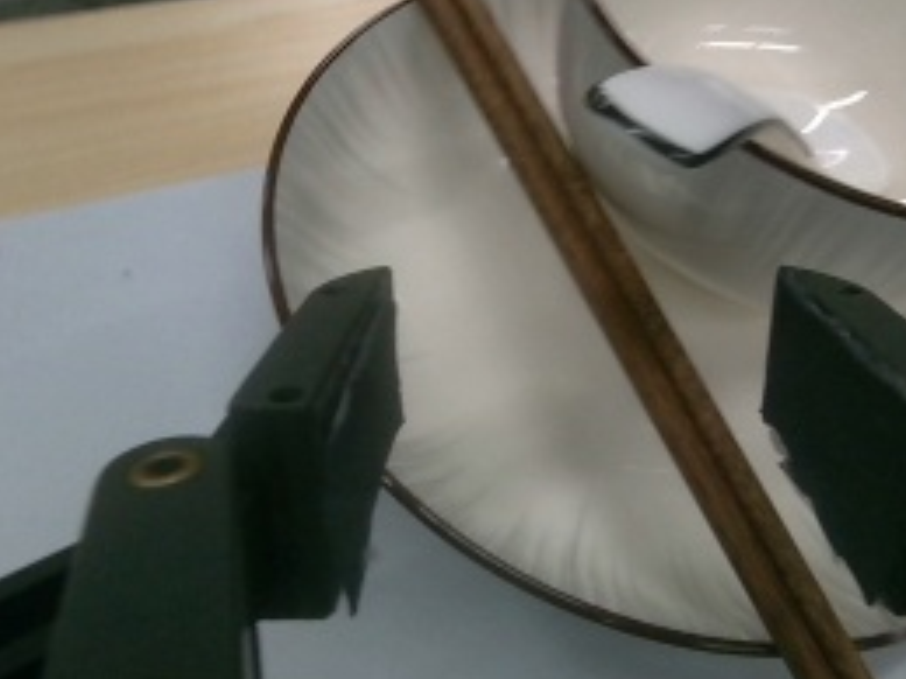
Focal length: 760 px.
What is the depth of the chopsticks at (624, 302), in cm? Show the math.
True size ≈ 1.2 cm
Edge pixels: (595, 319), (650, 288)
Size in pixels = sqrt((650 - 595)^2 + (319 - 288)^2) = 63 px
Depth = focal length * true size / size in pixels = 760 * 1.2 / 63 = 14.5 cm
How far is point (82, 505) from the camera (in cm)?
14.3
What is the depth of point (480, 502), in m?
0.139
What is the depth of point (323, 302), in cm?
9.0
